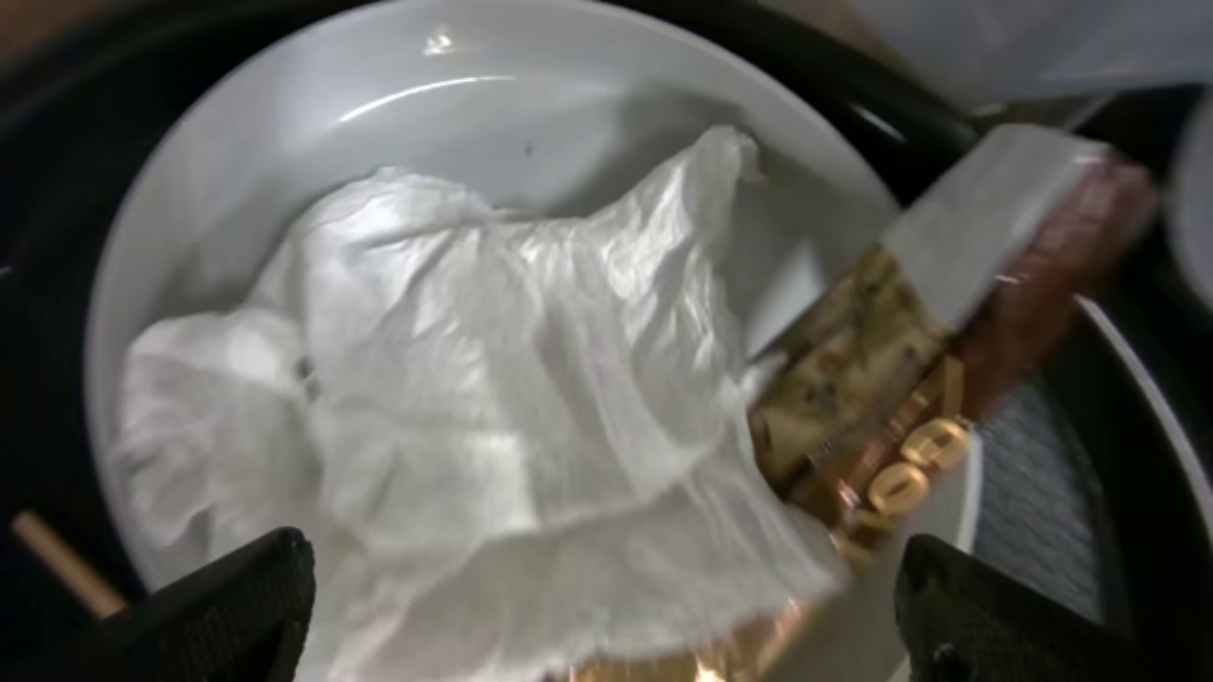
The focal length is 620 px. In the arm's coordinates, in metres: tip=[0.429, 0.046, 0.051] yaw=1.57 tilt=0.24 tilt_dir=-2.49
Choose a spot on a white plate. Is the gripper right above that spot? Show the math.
White plate: at (527, 97)
Going straight down, the gripper lands at: (636, 428)
Error right in the image ≈ -0.025 m
Error up in the image ≈ 0.076 m
Image right, in the arm's axes = (cos(yaw), sin(yaw)) = (cos(1.57), sin(1.57)) = (0.001, 1.000)
Image up, in the arm's axes = (-sin(yaw), cos(yaw)) = (-1.000, 0.001)
Move = error right · image right + error up · image up = -0.025 · (0.001, 1.000) + 0.076 · (-1.000, 0.001) = (-0.076, -0.025) m
New position = tip + move = (0.429, 0.046) + (-0.076, -0.025) = (0.353, 0.021) m
Distance to move = √((-0.076)² + (-0.025)²) = 0.080 m
Lined up (within 0.02 m)? 0.080 ≥ 0.02, so no
